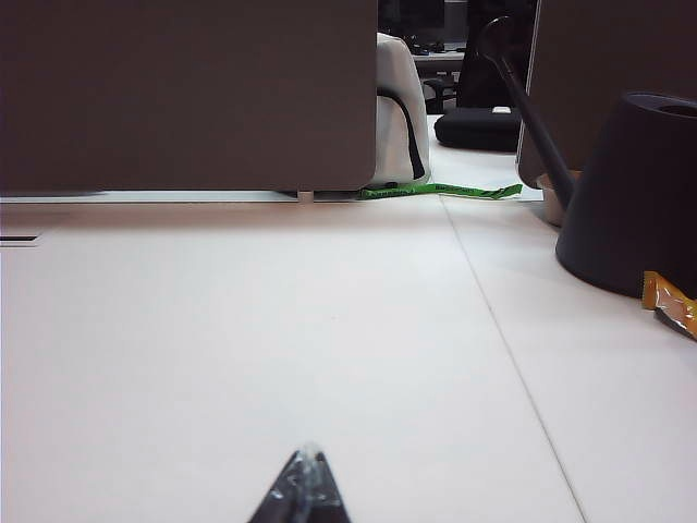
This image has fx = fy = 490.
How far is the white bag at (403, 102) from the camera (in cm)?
70.3
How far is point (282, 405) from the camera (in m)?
0.344
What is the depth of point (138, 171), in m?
0.693
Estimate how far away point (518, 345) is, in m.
0.409
